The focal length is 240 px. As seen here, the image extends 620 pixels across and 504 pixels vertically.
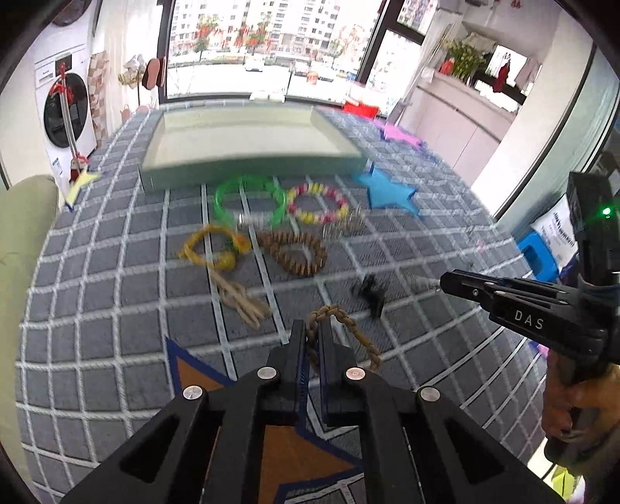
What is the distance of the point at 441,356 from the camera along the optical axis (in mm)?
187

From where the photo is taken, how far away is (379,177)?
1.139 ft

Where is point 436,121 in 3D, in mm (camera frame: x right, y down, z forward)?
(1023, -1184, 1518)

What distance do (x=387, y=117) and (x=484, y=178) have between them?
3.950 ft

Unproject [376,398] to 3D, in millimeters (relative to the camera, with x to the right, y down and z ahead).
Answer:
(20, 42, 65)

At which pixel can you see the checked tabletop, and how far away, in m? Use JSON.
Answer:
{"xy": [116, 291], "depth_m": 0.148}

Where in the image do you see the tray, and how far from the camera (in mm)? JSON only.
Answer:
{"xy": [248, 143], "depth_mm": 314}

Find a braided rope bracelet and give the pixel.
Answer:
(341, 330)

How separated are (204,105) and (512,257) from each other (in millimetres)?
694

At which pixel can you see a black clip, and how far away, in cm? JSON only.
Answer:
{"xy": [371, 294], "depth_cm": 20.1}

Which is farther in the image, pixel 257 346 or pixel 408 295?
pixel 408 295

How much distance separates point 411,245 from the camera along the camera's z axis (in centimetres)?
26.4

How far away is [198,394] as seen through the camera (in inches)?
2.51

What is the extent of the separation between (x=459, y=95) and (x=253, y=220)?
1.987 m

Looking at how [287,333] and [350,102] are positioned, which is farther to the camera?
[350,102]

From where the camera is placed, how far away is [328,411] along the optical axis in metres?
0.066

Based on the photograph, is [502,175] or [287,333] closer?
[287,333]

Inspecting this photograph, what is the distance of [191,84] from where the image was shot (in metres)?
1.375

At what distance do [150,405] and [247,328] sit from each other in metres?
0.094

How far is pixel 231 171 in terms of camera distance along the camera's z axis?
243 mm

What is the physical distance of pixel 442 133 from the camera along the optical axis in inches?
58.98
